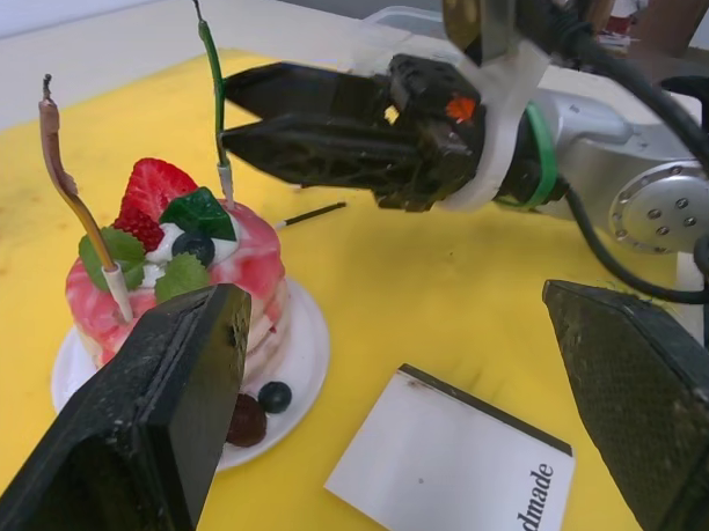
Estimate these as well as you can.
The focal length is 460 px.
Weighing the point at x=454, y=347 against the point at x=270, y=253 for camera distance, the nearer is the point at x=270, y=253.
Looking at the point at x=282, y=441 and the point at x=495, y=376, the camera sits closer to the point at x=282, y=441.
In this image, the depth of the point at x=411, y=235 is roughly 12 inches.
